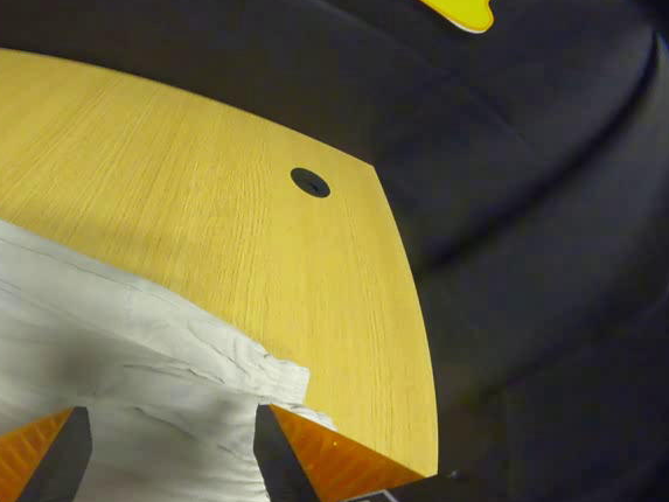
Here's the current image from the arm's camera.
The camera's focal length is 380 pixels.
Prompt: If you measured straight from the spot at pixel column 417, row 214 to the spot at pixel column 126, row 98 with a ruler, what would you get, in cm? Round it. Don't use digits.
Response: fifty-three centimetres

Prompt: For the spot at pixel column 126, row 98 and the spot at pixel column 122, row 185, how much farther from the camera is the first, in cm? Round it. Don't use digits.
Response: ten centimetres

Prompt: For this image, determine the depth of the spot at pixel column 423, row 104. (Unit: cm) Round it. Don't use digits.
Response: fifty-two centimetres

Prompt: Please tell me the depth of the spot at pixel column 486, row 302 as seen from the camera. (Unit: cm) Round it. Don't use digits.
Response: sixty-six centimetres

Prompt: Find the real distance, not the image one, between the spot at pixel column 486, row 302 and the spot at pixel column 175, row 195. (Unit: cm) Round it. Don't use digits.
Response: fifty-eight centimetres

